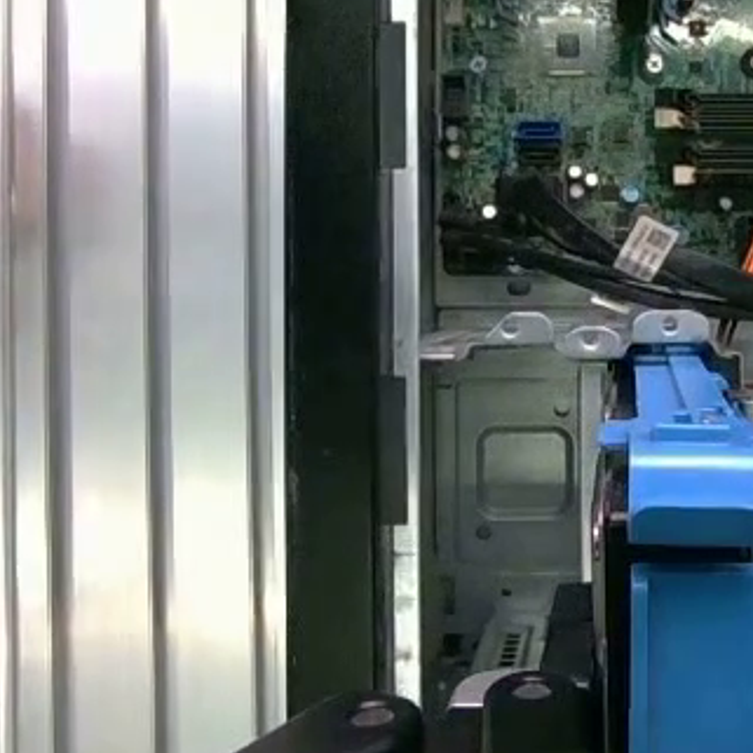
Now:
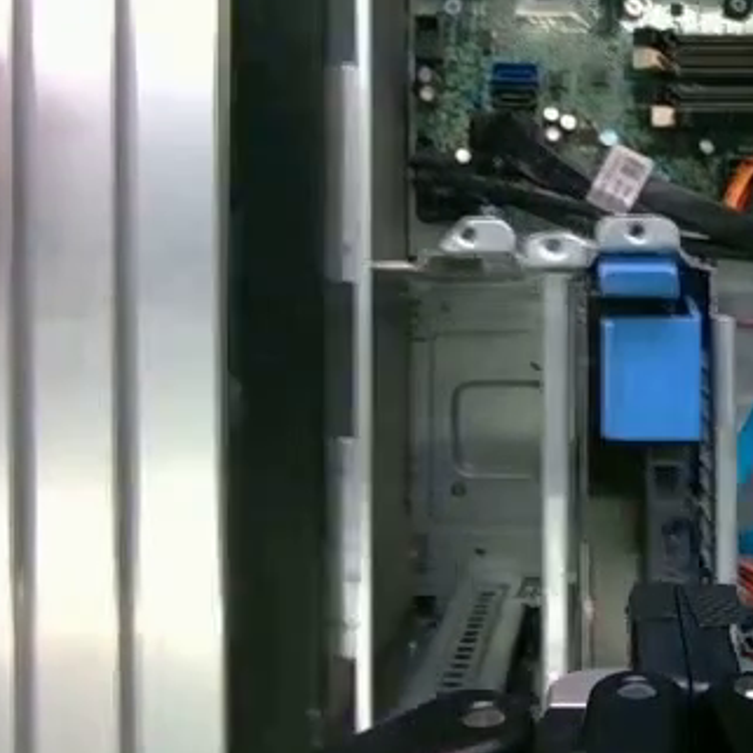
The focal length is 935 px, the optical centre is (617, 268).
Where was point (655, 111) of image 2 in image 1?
[676, 170]
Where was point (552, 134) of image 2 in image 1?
[575, 192]
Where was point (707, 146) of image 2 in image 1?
[726, 203]
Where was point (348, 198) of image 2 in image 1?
[398, 296]
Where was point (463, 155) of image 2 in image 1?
[489, 212]
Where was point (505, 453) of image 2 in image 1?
[529, 496]
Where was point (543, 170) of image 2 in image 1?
[570, 236]
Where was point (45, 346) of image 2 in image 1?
[81, 392]
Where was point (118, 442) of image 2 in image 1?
[152, 485]
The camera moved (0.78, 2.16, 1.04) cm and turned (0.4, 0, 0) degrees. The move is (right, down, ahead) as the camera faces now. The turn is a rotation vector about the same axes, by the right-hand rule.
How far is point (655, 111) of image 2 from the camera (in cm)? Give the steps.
Match in image 1: (676, 170)
Lens distortion: small
Without the rotation = (676, 170) rotated by (-0.4, 0, 0) degrees = (676, 177)
Disparity in y = 177 - 111 = 66 px
Pixels from centre = 177 - 268 = -91 px
Depth = (focal length * move down - pixels from centre * move ahead) / disparity = (935 * 2.16 - (-91) * 1.04) / 66 = (2019.6 - (-94.64)) / 66 = 2114.24 / 66 = 32.0 cm
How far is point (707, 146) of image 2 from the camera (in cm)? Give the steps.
Match in image 1: (726, 203)
Lens distortion: small
Without the rotation = (726, 203) rotated by (-0.4, 0, 0) degrees = (726, 210)
Disparity in y = 210 - 146 = 64 px
Pixels from centre = 210 - 268 = -58 px
Depth = (focal length * move down - pixels from centre * move ahead) / disparity = (935 * 2.16 - (-58) * 1.04) / 64 = (2019.6 - (-60.32)) / 64 = 2079.92 / 64 = 32.5 cm
